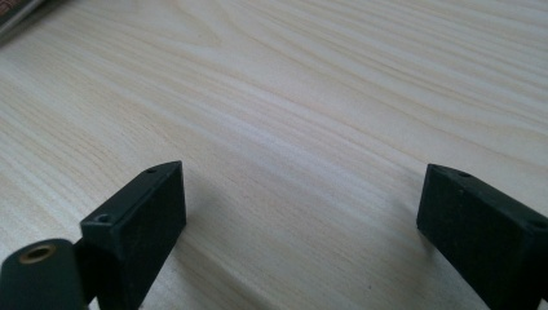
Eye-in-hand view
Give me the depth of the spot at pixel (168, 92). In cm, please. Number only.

12.9

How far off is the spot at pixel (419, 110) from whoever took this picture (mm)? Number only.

126

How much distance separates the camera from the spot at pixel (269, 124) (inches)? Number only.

4.8

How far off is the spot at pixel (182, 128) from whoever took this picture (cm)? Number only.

12.0

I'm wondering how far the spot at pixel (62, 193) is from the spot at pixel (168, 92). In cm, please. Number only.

5.8

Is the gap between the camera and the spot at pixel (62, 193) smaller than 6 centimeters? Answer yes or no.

No.

